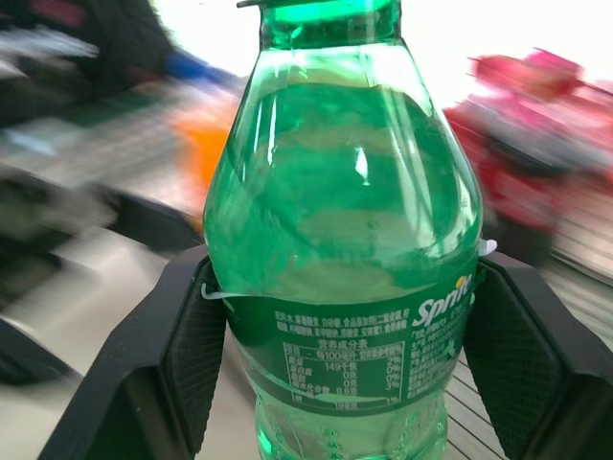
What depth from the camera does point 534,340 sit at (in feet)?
0.207

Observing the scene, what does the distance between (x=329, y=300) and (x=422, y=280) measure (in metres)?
0.016

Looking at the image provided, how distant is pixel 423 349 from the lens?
70 millimetres

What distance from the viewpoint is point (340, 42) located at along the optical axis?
65 mm

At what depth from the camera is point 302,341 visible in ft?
0.217

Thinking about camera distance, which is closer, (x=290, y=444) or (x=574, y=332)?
(x=574, y=332)

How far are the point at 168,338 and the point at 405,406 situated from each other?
0.049m

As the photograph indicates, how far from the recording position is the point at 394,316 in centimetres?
6.3

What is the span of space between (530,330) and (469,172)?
0.100ft

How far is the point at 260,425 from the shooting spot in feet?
0.323

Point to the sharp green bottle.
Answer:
(345, 249)

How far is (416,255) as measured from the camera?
2.48 inches

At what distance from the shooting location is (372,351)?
0.066 m

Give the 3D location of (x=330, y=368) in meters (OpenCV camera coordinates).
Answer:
(0.005, 0.025, 0.068)

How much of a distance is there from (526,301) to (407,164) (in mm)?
33

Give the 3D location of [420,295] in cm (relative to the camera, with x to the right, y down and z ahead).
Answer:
(2.0, 1.1, 6.4)
